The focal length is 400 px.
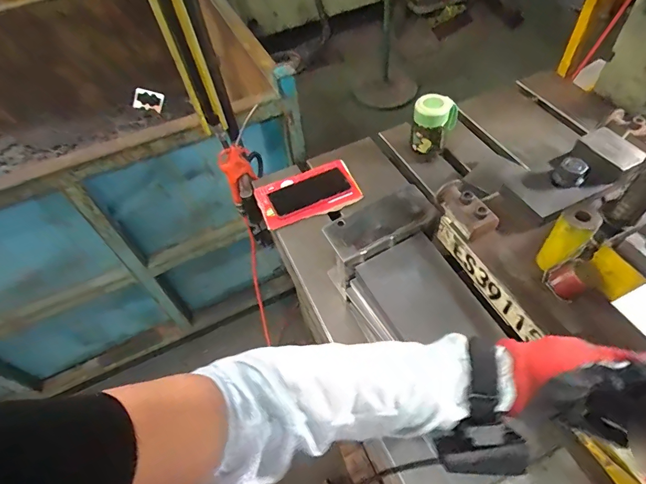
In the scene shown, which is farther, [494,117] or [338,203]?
[494,117]

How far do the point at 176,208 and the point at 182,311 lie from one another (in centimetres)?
54.0

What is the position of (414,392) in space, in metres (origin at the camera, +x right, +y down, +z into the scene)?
(0.072, 0.119, 0.319)

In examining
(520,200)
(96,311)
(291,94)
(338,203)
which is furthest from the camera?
(96,311)

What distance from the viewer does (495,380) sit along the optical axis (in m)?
0.33

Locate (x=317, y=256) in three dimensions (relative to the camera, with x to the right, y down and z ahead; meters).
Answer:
(-0.011, 0.030, 0.842)

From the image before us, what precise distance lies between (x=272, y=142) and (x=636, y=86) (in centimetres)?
91.8

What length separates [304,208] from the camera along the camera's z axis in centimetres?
78.5

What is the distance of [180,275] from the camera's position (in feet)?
4.74

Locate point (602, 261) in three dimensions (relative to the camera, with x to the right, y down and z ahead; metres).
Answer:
(0.337, 0.024, 0.486)

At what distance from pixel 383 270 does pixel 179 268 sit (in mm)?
1011

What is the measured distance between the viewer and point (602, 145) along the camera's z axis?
58.4cm

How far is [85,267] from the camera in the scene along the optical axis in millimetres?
1202

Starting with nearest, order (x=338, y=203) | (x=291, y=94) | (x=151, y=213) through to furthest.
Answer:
(x=338, y=203) < (x=291, y=94) < (x=151, y=213)

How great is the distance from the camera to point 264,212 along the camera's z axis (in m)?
0.80

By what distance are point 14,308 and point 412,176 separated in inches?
47.89

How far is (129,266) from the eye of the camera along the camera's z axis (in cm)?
125.9

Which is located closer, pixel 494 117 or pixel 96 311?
pixel 494 117

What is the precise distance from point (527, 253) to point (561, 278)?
0.189ft

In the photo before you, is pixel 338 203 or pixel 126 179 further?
pixel 126 179

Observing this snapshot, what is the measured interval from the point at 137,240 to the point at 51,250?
8.75 inches

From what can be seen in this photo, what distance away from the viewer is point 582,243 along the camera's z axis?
0.47 metres

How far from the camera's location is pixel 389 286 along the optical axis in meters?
0.60
